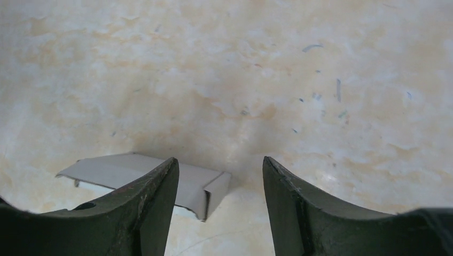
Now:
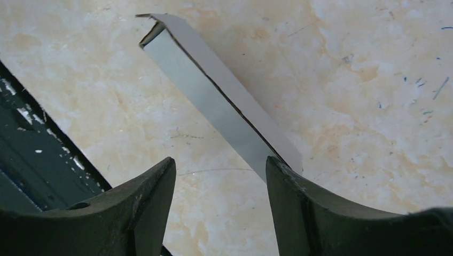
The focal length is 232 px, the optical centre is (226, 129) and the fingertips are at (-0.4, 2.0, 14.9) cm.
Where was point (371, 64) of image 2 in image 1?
[266, 105]
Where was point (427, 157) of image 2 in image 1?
[374, 152]
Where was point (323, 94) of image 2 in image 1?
[242, 146]
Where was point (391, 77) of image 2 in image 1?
[289, 105]
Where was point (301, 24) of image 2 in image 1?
[197, 108]
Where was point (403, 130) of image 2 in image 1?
[331, 140]
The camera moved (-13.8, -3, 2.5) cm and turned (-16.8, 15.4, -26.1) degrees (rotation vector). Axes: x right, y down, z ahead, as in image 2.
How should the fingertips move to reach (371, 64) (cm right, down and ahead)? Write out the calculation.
Same point in image 1: (266, 105)
Lens distortion: small
Without the rotation = (266, 105) rotated by (16.8, -15.4, 26.1) degrees = (228, 42)
Shift in x = 228 - 371 = -143 px
Pixels from centre = 228 - 226 = 2 px
Depth = (focal length × move right - pixels from centre × move ahead) / shift = (232 × (-13.8) - 2 × 2.5) / (-143) = (-3201.6 - 5) / (-143) = -3206.6 / (-143) = 22.4 cm
Right of the camera ≈ 14.2 cm
Down from the camera ≈ -6.3 cm
Offset = (right, down, depth) - fingertips = (14.2, -6.3, 22.4) - (-0.4, 2.0, 14.9) = (14.6, -8.3, 7.5) cm
Between the fingers? no
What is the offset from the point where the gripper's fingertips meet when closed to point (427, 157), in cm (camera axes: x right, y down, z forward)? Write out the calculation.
Same point in image 1: (374, 152)
Lens distortion: small
Without the rotation = (374, 152) rotated by (16.8, -15.4, 26.1) degrees = (290, 129)
Shift in x = 290 - 427 = -137 px
Pixels from centre = 290 - 226 = 64 px
Depth = (focal length × move right - pixels from centre × move ahead) / shift = (232 × (-13.8) - 64 × 2.5) / (-137) = (-3201.6 - 160) / (-137) = -3361.6 / (-137) = 24.5 cm
Right of the camera ≈ 21.6 cm
Down from the camera ≈ 3.0 cm
Offset = (right, down, depth) - fingertips = (21.6, 3.0, 24.5) - (-0.4, 2.0, 14.9) = (22.0, 1.0, 9.6) cm
Between the fingers? no
